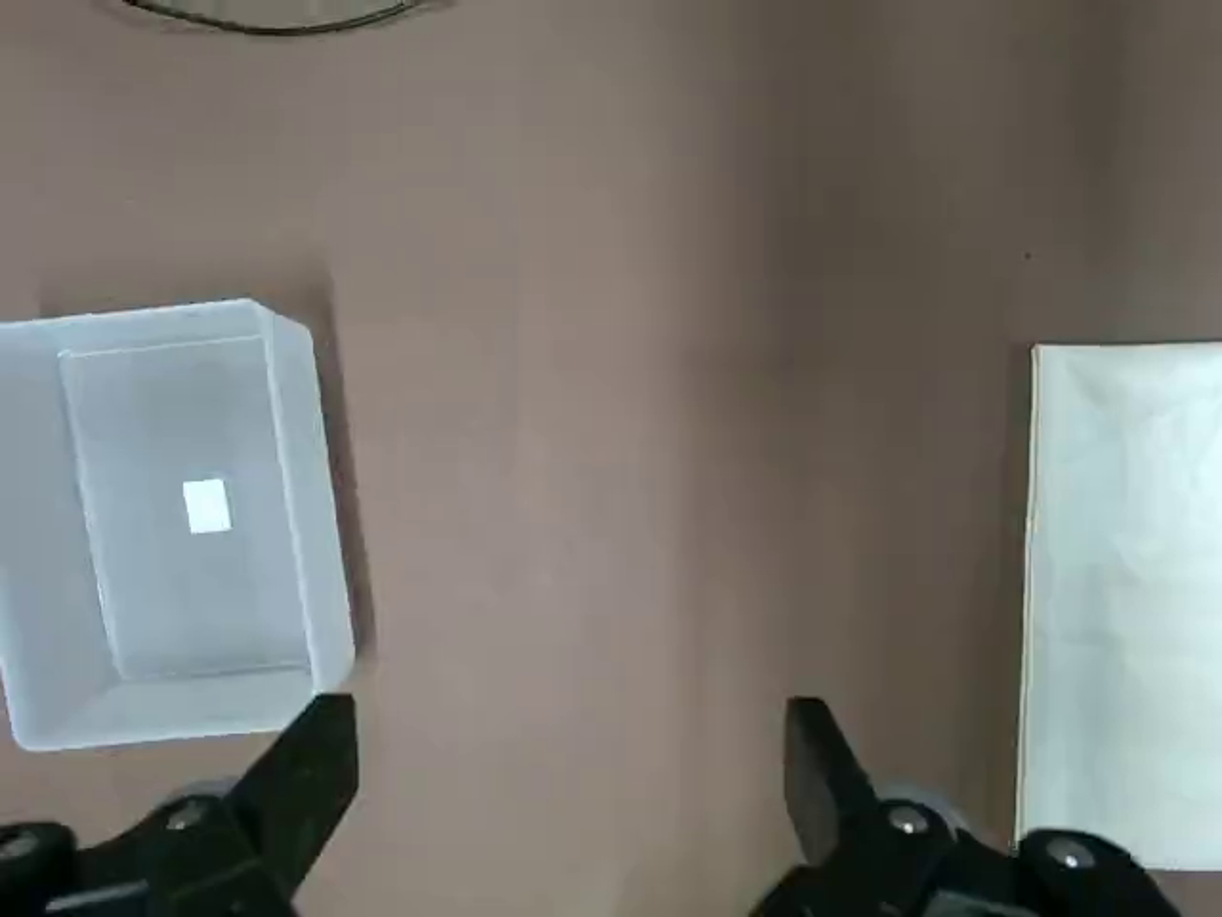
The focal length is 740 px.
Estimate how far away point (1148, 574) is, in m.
0.64
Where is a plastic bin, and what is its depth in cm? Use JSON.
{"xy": [176, 593], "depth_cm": 65.1}
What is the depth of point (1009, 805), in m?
0.66
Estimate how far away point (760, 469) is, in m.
0.63
